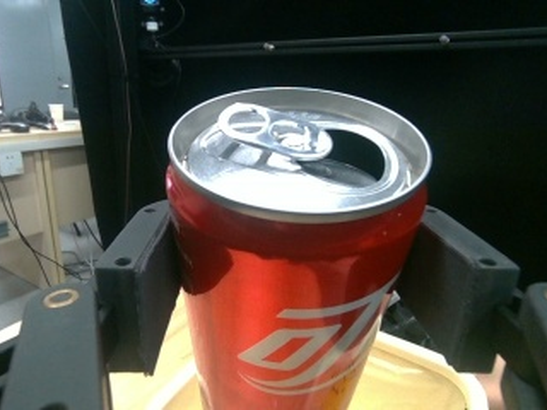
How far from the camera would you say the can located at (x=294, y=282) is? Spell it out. seven centimetres
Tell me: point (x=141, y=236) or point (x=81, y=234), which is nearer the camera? point (x=141, y=236)
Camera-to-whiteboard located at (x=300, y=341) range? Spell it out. no whiteboard visible
